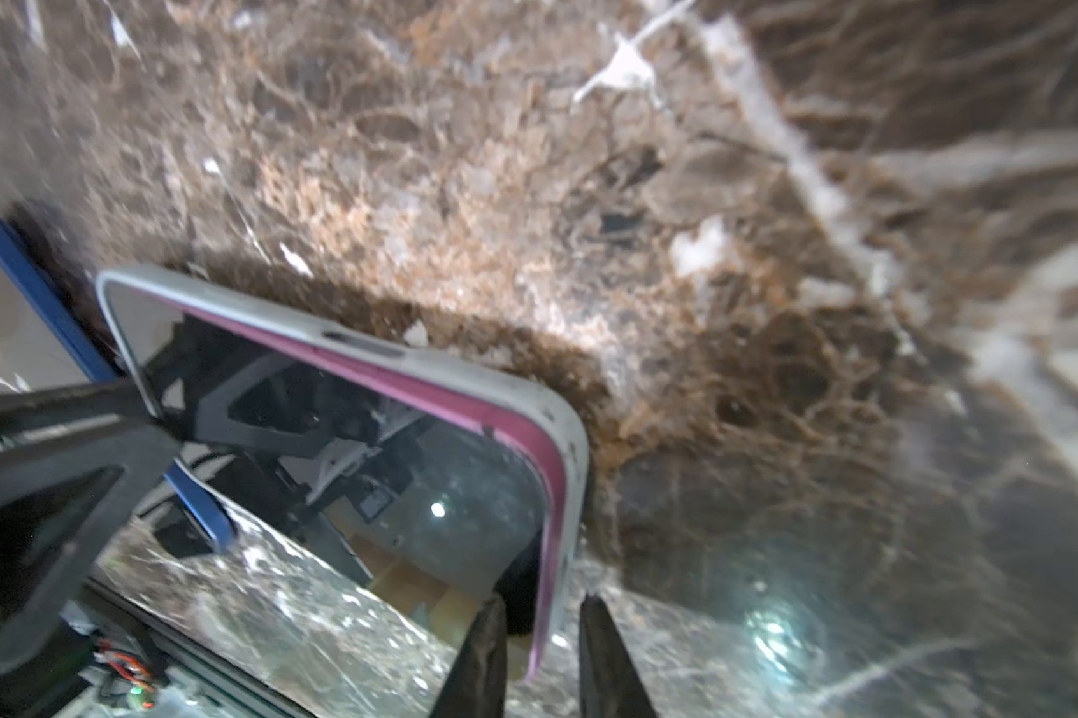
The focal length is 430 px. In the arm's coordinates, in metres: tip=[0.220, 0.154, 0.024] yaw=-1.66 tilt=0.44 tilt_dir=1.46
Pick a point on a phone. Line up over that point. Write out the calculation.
Phone: pixel (405, 457)
Going straight down, the gripper lands at: (542, 615)
Gap right in the image ≈ -0.039 m
Gap up in the image ≈ 0.025 m
Image right, in the arm's axes = (cos(yaw), sin(yaw)) = (cos(-1.66), sin(-1.66)) = (-0.089, -0.996)
Image up, in the arm's axes = (-sin(yaw), cos(yaw)) = (0.996, -0.089)
Move = gap right × image right + gap up × image up = -0.039 × (-0.089, -0.996) + 0.025 × (0.996, -0.089) = (0.028, 0.037) m
New position = tip + move = (0.220, 0.154) + (0.028, 0.037) = (0.248, 0.191) m
Length of the move = √(0.028² + 0.037²) = 0.046 m
Lined up to begin with (within 0.02 m)? 0.046 ≥ 0.02, so no
